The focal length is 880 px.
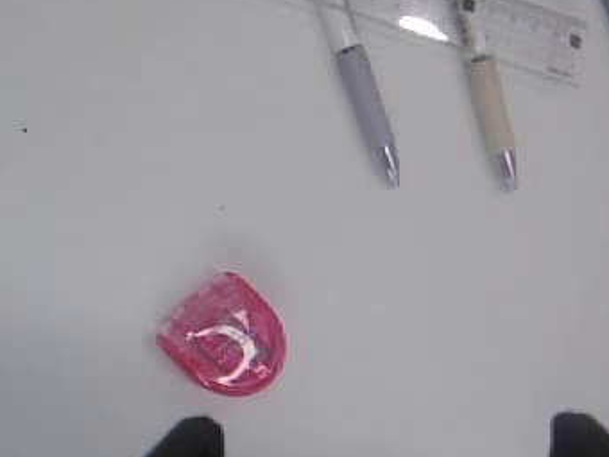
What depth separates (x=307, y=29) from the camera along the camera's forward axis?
13.57 inches

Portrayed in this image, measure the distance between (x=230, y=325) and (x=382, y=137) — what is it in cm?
9.4

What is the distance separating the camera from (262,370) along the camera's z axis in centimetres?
30.8

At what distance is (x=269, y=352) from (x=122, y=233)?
6.7cm

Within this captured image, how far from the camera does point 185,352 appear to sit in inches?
12.05

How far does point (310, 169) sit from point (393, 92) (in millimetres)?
47

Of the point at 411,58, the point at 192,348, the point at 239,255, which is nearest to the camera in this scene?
the point at 192,348

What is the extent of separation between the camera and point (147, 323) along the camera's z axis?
1.041 ft

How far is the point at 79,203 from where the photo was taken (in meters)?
0.316

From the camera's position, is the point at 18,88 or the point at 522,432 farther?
the point at 522,432

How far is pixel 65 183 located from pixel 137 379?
0.073 meters

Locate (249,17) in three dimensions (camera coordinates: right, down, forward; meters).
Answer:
(-0.020, -0.080, 0.339)

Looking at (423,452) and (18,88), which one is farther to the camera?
(423,452)

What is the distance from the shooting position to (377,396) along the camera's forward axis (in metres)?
0.337

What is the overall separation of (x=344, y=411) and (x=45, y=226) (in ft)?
0.416

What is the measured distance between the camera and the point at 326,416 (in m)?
0.331

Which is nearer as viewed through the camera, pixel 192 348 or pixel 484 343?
pixel 192 348

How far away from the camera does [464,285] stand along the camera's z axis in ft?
1.151

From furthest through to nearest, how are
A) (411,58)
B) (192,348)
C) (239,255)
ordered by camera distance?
(411,58), (239,255), (192,348)

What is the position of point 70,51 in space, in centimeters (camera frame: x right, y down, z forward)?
(-8.2, -6.2, 32.1)

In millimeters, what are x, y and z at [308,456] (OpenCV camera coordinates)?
(2, 85, 328)

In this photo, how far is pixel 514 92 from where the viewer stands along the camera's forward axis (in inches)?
14.38
